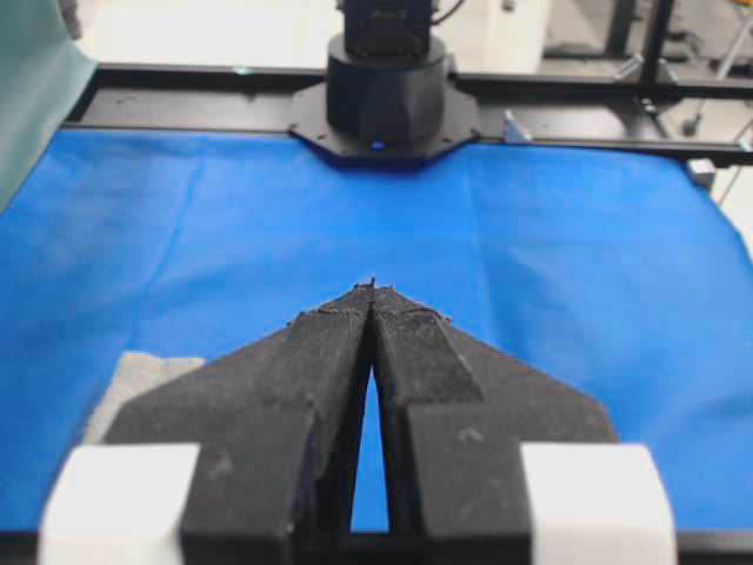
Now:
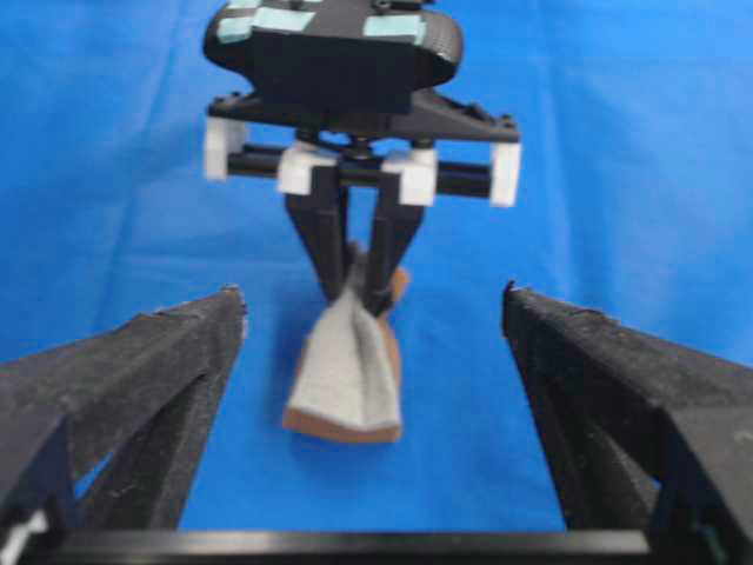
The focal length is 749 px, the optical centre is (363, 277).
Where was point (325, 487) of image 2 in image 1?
hidden
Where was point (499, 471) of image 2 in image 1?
hidden
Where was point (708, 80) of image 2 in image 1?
[608, 256]
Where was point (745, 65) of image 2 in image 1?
[636, 246]
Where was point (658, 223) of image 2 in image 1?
[574, 350]
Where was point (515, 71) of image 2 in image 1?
[457, 247]
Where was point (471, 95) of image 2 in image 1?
[422, 262]
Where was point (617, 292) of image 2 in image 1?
hidden
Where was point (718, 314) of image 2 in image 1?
[626, 414]
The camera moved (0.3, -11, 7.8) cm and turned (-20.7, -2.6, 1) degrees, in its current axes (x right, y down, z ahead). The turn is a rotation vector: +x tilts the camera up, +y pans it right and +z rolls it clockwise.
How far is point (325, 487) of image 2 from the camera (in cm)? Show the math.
In image 1: hidden, so can't triangulate
Depth ≈ 36.1 cm
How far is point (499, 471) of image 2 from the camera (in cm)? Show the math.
In image 1: hidden, so can't triangulate
Depth ≈ 36.2 cm
